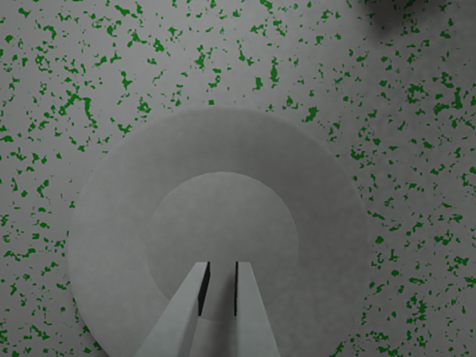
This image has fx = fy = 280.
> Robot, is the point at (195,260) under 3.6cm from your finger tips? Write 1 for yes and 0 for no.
1
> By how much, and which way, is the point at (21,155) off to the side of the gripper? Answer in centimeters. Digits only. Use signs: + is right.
-12.3
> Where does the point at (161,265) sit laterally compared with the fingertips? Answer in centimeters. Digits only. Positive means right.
-3.9
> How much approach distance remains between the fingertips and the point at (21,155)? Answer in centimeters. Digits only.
1.8
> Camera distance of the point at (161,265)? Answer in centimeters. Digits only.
17.2
